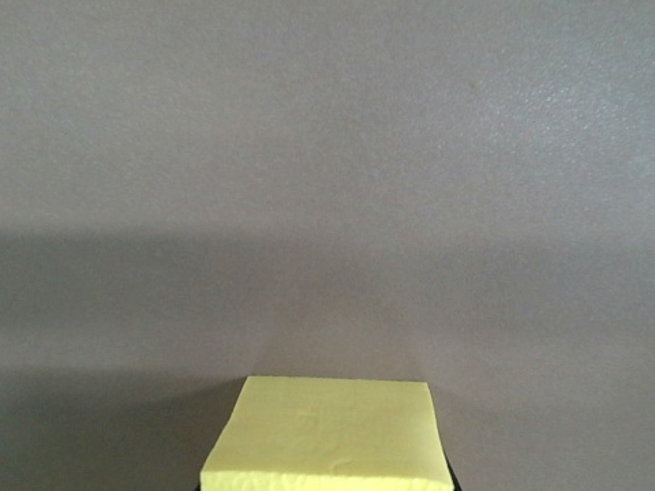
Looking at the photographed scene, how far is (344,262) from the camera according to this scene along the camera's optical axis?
0.172m

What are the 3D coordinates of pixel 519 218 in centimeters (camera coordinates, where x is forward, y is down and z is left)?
(16.9, -0.9, -6.3)

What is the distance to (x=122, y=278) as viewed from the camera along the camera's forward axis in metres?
0.175

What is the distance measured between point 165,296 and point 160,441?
51 millimetres

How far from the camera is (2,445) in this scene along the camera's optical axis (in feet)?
0.603

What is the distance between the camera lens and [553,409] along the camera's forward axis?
17.5 cm

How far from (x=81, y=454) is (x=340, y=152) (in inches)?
5.34

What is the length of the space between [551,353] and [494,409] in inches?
1.09

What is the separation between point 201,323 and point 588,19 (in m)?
0.157

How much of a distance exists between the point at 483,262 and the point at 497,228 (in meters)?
0.012

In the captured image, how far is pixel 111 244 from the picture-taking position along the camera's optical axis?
6.87 inches

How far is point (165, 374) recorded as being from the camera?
0.178 metres

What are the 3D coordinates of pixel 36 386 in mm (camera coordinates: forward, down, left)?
(181, 48, 98)

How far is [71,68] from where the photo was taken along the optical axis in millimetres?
170

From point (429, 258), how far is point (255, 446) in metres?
0.080

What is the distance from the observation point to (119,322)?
0.177 meters

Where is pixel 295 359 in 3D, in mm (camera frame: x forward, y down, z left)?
(176, 38, 11)

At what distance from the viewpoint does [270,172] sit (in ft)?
0.557
